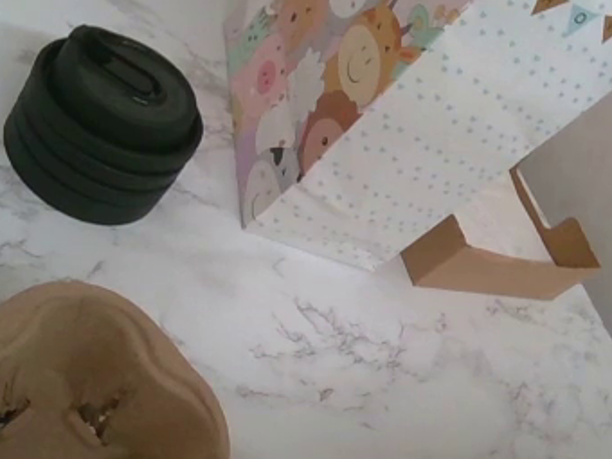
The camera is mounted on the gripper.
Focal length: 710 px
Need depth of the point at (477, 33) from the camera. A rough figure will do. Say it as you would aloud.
thirty-four centimetres

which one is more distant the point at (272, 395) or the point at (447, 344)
the point at (447, 344)

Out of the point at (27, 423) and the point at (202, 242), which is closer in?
the point at (27, 423)

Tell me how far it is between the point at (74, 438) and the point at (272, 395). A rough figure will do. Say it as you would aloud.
thirteen centimetres

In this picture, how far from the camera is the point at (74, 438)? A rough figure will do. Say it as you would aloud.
twenty-eight centimetres

